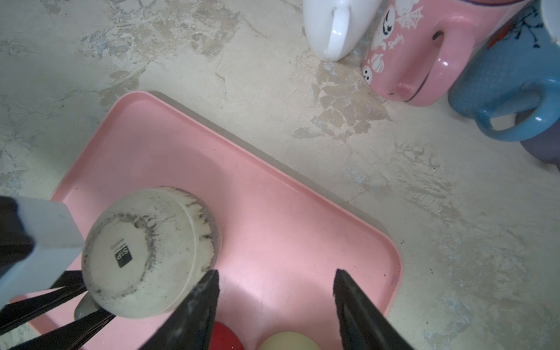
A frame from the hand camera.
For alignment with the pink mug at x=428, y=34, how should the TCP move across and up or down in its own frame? Shift 11.9cm to the right and 10.8cm up.
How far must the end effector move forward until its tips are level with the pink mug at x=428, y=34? About 11.6cm.
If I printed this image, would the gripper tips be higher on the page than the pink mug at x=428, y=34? No.
